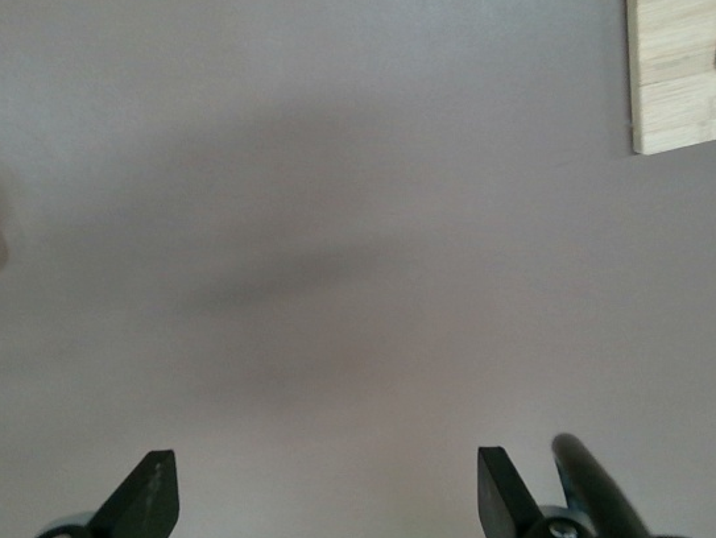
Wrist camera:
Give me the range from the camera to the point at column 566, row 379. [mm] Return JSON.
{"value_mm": 504}
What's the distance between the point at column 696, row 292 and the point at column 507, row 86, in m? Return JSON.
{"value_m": 0.264}
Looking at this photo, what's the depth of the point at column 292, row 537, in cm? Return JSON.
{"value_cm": 59.1}
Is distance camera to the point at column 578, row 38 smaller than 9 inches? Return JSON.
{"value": false}
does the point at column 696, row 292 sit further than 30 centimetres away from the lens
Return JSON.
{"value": true}
